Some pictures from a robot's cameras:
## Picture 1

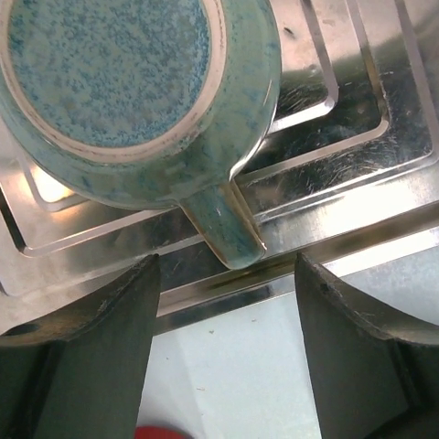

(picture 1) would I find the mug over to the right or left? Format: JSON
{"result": "left"}
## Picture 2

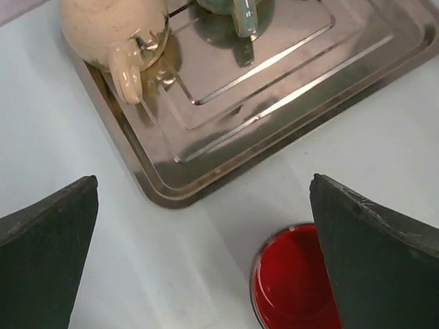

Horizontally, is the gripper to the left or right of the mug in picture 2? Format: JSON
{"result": "right"}
